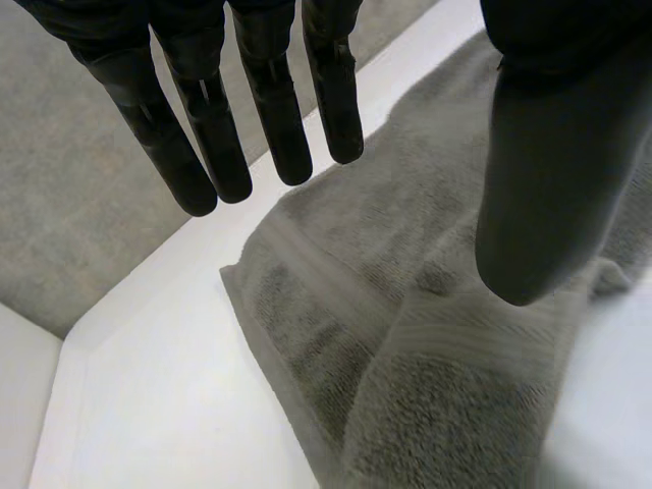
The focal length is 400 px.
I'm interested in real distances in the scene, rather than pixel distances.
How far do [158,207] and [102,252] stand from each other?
113 mm

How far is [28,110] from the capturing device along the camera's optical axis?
539mm

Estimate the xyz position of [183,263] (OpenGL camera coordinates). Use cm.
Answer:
(-19.9, -2.2, -55.6)

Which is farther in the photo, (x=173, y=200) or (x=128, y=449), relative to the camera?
(x=173, y=200)

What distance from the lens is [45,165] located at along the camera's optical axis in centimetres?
56.8

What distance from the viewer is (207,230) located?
23.52 inches

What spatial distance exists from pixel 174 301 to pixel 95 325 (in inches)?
7.65

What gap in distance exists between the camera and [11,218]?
0.572 m

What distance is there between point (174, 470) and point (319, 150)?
436 millimetres

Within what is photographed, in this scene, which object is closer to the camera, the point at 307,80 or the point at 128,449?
the point at 128,449

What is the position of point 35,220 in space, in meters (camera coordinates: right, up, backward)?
(-0.431, 0.040, -0.585)

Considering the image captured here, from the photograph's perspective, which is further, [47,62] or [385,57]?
[385,57]

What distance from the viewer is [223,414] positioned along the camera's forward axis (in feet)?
0.983

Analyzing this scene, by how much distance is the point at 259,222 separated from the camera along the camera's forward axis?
1.711 ft

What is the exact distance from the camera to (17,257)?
591 mm

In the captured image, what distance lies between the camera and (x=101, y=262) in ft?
2.115

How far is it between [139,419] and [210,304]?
12.8cm
